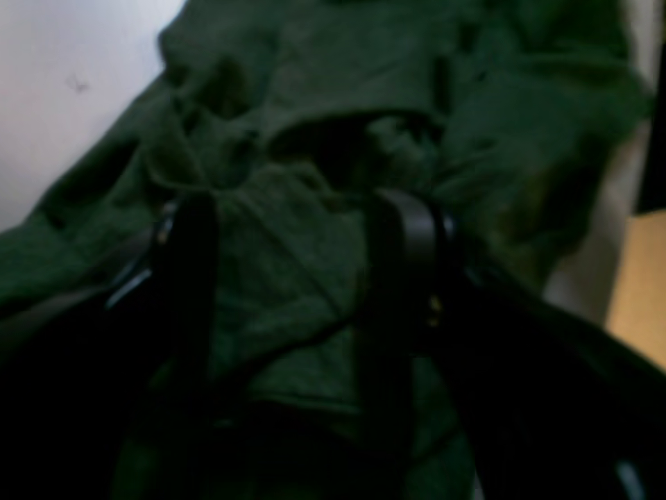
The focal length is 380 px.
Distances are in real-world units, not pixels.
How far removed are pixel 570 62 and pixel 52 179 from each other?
0.233 meters

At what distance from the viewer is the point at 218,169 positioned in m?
0.129

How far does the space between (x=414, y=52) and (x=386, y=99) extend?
0.104 feet

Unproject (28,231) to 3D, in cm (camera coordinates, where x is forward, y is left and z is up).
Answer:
(11.4, 9.8, 0.6)

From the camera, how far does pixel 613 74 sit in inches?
7.91

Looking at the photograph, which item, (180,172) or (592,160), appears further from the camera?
(592,160)

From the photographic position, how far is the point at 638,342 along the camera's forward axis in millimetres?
1162

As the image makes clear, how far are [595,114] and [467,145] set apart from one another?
82 mm

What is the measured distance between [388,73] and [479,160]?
0.050 meters

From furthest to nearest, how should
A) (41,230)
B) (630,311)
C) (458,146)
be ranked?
(630,311)
(458,146)
(41,230)

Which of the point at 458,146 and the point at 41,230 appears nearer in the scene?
the point at 41,230

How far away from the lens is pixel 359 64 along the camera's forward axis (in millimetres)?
153

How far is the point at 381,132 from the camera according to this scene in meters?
0.144

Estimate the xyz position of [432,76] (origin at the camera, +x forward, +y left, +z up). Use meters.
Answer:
(0.166, -0.042, 0.074)

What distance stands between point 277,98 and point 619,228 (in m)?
0.196

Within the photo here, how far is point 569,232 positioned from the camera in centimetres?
17.0

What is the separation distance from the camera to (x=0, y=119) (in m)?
0.123

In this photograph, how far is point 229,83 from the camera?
0.137 m

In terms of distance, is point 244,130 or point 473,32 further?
point 473,32

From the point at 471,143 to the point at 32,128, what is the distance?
0.534 feet

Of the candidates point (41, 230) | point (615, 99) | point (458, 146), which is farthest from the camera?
point (615, 99)

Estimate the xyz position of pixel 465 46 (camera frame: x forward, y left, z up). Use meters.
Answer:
(0.189, -0.064, 0.099)

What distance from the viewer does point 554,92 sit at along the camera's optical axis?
0.602 feet
